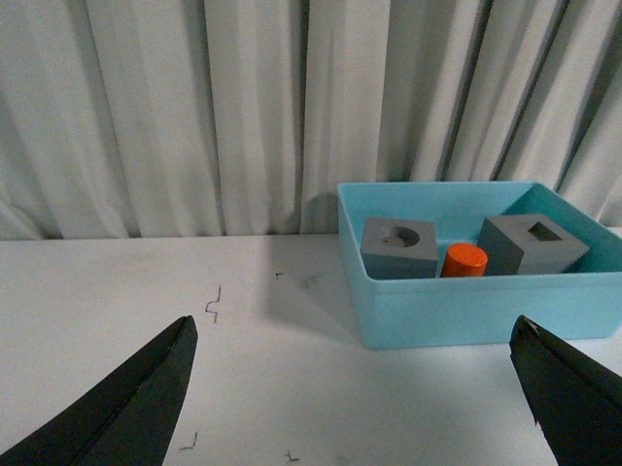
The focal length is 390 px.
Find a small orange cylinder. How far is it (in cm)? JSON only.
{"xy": [465, 259], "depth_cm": 43.9}
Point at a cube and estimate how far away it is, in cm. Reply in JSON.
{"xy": [398, 248], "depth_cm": 45.1}
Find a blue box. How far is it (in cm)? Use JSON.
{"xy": [413, 313], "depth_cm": 39.1}
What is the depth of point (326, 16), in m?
0.445
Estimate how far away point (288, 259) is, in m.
0.578
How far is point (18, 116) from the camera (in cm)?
49.5
